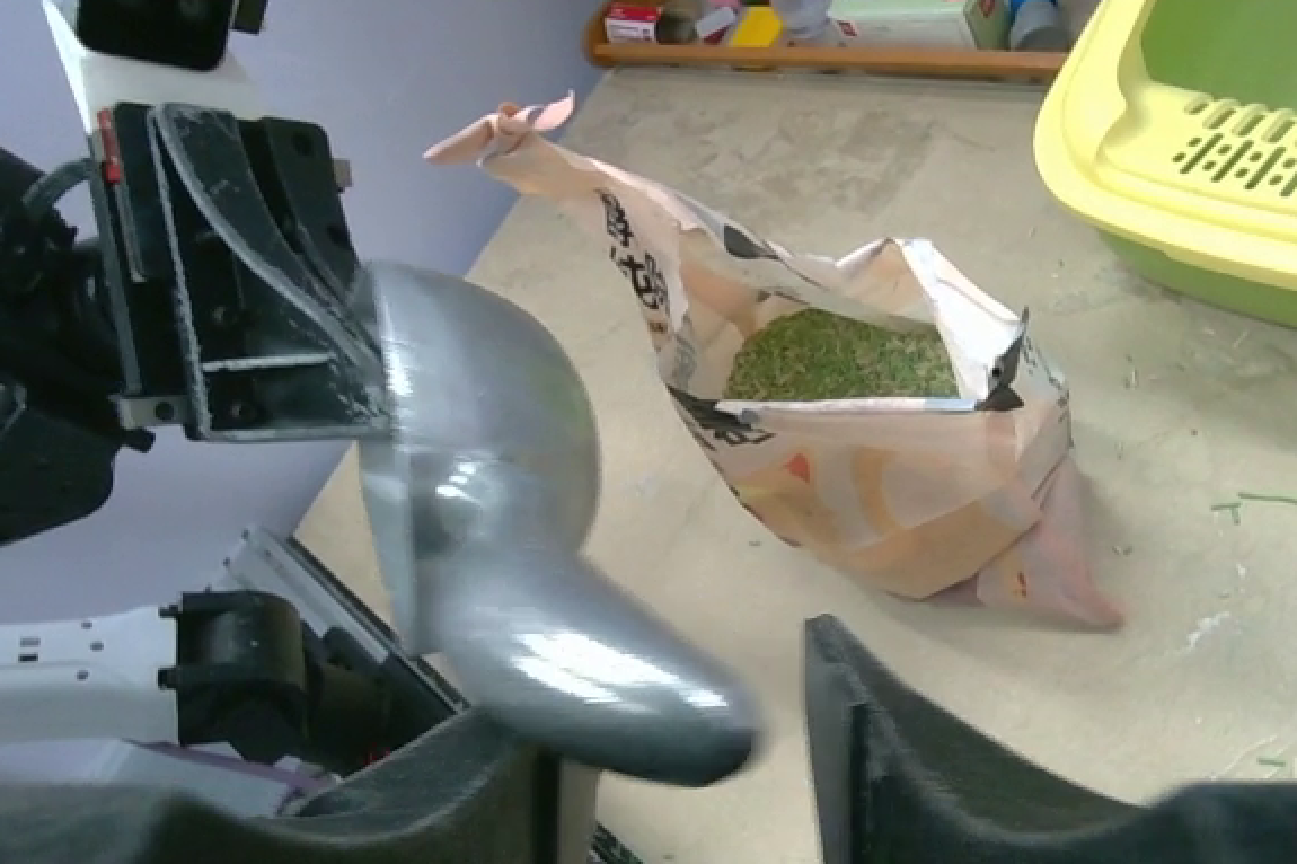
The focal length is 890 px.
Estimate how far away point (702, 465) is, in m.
0.560
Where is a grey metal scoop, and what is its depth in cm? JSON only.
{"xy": [483, 479], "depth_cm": 14.4}
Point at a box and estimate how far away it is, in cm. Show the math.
Pixel: (934, 19)
Edge pixels: (833, 16), (1007, 16)
Size in pixels = 1007 - 833 = 174 px
Actual size ≈ 11.4 cm
Depth = focal length × actual size / size in pixels = 890 × 11.4 / 174 = 58.3 cm
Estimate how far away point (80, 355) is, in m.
0.326
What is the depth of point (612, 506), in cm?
58.8
